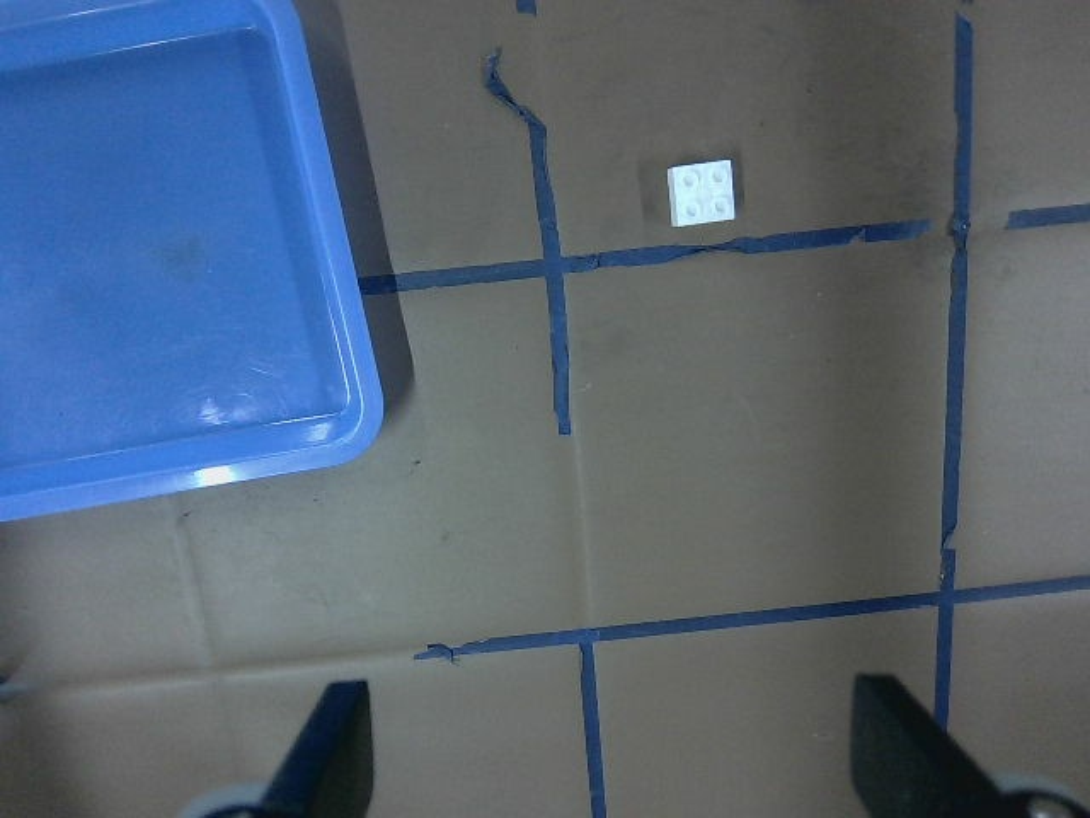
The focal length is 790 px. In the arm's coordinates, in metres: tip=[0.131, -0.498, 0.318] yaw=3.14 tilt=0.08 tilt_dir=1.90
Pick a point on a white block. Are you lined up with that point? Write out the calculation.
White block: pixel (702, 188)
Going straight down, the gripper lands at: (554, 404)
Error right in the image ≈ 0.083 m
Error up in the image ≈ 0.122 m
Image right, in the arm's axes = (cos(yaw), sin(yaw)) = (cos(3.14), sin(3.14)) = (-1.000, 0.002)
Image up, in the arm's axes = (-sin(yaw), cos(yaw)) = (-0.002, -1.000)
Move = error right * image right + error up * image up = 0.083 * (-1.000, 0.002) + 0.122 * (-0.002, -1.000) = (-0.083, -0.122) m
Goal = tip + move = (0.131, -0.498) + (-0.083, -0.122) = (0.048, -0.620) m
Length of the move = sqrt((-0.083)^2 + (-0.122)^2) = 0.148 m
Lined up (within 0.02 m)? 0.148 >= 0.02, so no
